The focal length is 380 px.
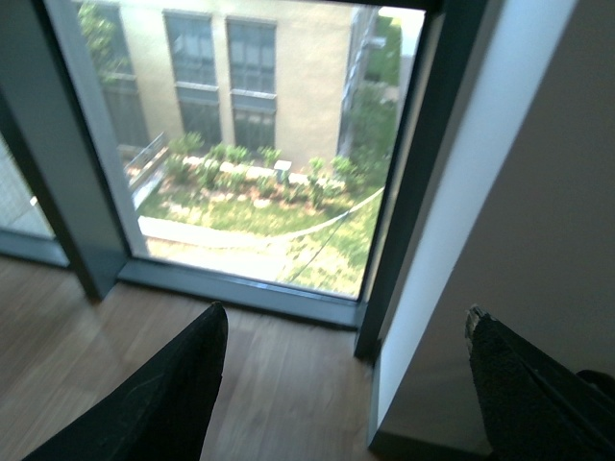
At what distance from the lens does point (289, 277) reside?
3.606ft

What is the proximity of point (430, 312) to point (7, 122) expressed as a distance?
852mm

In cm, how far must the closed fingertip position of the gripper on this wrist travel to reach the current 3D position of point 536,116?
30.4

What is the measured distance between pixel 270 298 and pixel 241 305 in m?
0.09

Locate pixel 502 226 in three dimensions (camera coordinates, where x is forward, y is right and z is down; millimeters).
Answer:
(392, 200, -9)

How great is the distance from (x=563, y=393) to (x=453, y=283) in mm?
417

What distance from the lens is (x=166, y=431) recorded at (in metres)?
0.07

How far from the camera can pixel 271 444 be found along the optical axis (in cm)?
83.7

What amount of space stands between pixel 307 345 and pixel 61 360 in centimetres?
62.8

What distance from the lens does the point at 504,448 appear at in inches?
3.28

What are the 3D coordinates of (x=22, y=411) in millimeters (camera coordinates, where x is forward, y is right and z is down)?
(865, -648, 402)

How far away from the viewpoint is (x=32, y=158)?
79.1cm

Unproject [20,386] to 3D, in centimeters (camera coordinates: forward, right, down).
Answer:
(90.9, -68.6, 36.2)

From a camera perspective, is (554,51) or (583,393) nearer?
(583,393)

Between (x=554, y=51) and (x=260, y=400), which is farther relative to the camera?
(x=260, y=400)

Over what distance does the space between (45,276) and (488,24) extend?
1307mm

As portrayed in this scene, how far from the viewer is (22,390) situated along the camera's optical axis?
35.47 inches

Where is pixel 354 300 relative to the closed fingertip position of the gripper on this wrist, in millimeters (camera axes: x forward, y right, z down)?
(989, 124, 163)

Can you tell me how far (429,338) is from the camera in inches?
21.58

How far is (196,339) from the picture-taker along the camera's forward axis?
8.4 centimetres

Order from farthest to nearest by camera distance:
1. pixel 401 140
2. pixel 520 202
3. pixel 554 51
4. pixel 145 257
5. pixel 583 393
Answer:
pixel 145 257
pixel 401 140
pixel 520 202
pixel 554 51
pixel 583 393

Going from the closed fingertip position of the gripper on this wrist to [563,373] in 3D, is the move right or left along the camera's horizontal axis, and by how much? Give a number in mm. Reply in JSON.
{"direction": "right", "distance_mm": 42}

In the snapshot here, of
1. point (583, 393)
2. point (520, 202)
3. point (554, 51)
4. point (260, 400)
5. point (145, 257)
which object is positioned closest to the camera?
point (583, 393)

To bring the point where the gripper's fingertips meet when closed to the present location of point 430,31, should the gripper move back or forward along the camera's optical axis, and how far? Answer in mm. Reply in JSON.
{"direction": "forward", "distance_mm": 445}

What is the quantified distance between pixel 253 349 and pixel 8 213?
918mm

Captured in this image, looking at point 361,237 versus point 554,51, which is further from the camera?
point 361,237

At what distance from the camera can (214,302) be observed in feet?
3.64
